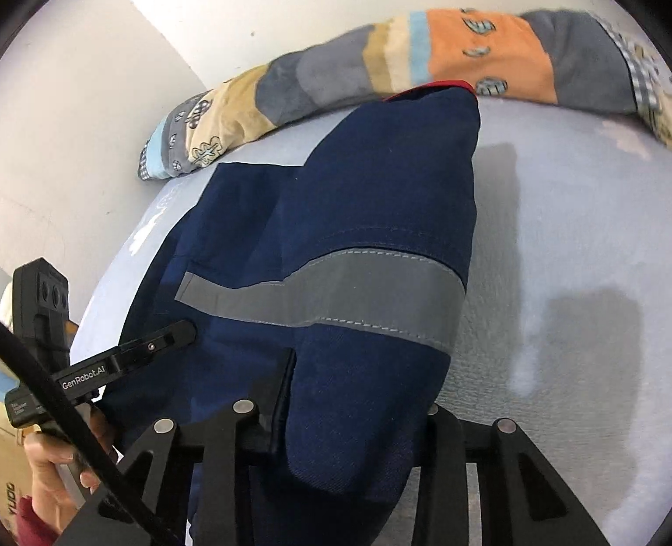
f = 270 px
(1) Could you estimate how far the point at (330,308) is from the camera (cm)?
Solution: 9.0 cm.
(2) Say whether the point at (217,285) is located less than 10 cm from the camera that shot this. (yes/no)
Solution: No.
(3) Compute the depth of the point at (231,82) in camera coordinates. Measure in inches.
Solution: 18.5 in.
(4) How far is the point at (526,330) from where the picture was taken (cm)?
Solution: 12.6 cm.
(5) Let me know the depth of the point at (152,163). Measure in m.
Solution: 0.642 m.
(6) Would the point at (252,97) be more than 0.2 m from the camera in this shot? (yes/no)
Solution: Yes.
